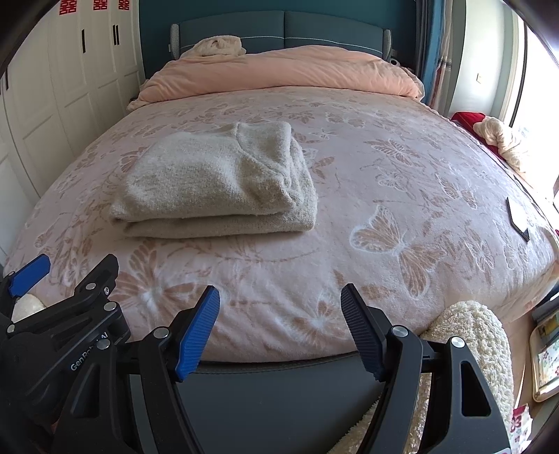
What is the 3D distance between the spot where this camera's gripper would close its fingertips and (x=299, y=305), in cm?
8.0

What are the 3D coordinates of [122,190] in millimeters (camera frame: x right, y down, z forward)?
(-192, -55, 208)

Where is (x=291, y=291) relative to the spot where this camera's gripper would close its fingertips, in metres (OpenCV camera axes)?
(0.010, 0.018, 0.079)

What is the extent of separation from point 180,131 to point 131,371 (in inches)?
23.40

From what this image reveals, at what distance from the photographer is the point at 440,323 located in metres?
0.180

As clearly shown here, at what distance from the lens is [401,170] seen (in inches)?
14.37

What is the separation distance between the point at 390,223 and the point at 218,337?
25.0 centimetres

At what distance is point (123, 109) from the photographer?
1267 mm

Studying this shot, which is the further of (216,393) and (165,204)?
(165,204)

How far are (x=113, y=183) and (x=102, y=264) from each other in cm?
34.5

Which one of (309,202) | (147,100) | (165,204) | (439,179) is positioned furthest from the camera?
(147,100)

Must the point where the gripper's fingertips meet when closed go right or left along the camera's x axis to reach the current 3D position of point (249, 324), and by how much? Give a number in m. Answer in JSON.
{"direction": "left", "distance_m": 0.030}

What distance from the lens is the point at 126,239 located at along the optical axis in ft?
0.783

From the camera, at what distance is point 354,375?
174 millimetres

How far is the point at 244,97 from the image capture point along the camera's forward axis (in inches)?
28.46

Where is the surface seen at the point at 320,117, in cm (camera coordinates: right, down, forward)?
(11.5, -33.4, 54.7)

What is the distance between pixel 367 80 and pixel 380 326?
138.2 cm

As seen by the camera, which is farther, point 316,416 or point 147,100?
point 147,100

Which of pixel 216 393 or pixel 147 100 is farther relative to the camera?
pixel 147 100

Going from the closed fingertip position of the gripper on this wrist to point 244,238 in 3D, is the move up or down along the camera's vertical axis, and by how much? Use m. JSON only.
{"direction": "up", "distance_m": 0.033}

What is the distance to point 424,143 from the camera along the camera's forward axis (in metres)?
0.503

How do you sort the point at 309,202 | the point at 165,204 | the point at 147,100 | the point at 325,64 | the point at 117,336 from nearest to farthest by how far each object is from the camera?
the point at 117,336 < the point at 165,204 < the point at 309,202 < the point at 147,100 < the point at 325,64

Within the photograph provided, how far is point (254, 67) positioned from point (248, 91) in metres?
0.162

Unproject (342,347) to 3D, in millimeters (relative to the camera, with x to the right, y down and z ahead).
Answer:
(62, 112, 190)

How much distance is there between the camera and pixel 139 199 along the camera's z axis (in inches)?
8.00

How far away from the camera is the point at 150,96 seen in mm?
785

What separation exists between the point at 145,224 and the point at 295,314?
0.639 feet
